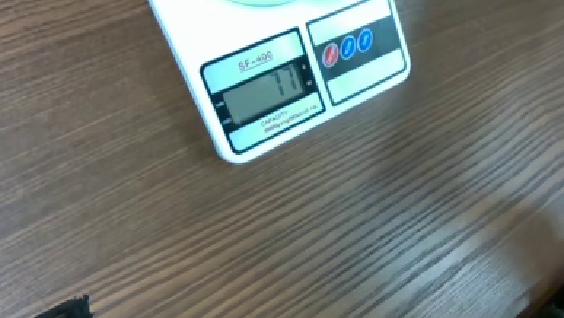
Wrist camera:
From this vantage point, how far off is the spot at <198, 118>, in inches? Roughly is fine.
The spot at <198, 118> lies at roughly 11 in from the camera.
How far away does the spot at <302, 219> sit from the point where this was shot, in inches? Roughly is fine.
The depth of the spot at <302, 219> is 12 in.
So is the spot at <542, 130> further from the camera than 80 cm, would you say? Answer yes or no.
no
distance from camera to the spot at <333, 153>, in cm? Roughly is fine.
The depth of the spot at <333, 153> is 32 cm.
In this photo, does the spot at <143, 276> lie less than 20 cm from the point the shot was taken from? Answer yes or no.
no
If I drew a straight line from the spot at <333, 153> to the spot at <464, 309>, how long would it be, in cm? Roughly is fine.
The actual distance between the spot at <333, 153> and the spot at <464, 309> is close to 18 cm.
